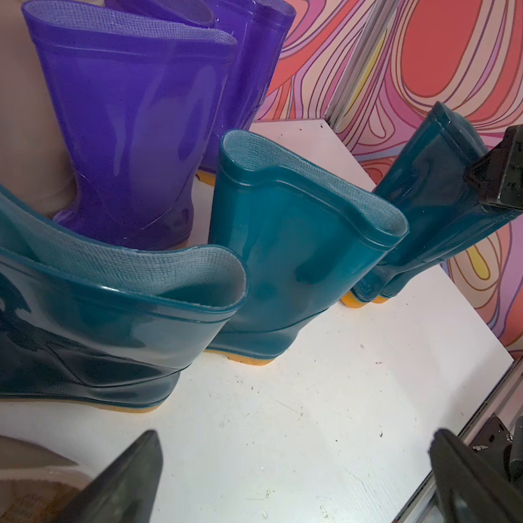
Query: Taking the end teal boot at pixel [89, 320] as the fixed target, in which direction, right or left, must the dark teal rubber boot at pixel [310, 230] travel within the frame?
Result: Left
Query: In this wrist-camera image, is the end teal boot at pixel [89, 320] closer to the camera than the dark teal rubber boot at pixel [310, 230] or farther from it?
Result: Closer
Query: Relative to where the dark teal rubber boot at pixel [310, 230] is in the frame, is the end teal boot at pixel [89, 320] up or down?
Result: Down
